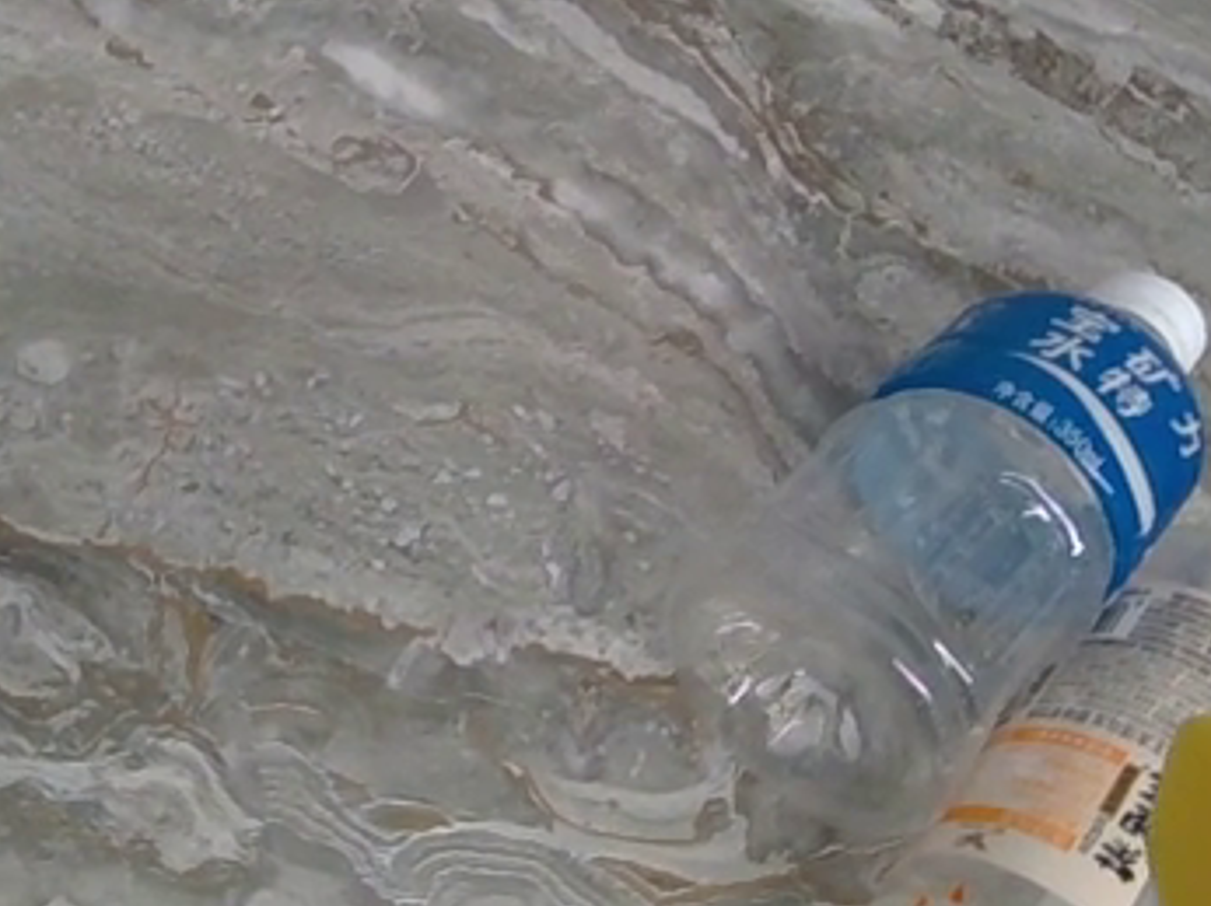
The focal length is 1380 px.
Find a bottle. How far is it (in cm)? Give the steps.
Location: (971, 512)
Edge pixels: (843, 416), (1057, 652)
Apparent size = √((1057 - 843)² + (652 - 416)²) = 319 px
Real size ≈ 6.4 cm
Distance = focal length · real size / apparent size = 1380 · 6.4 / 319 = 27.7 cm
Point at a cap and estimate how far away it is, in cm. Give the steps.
Location: (1149, 295)
Edge pixels: (1114, 276), (1203, 344)
Apparent size = √((1203 - 1114)² + (344 - 276)²) = 112 px
Real size ≈ 2.6 cm
Distance = focal length · real size / apparent size = 1380 · 2.6 / 112 = 32.0 cm
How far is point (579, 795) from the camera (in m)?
0.272
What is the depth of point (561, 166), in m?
0.350
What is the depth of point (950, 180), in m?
0.394
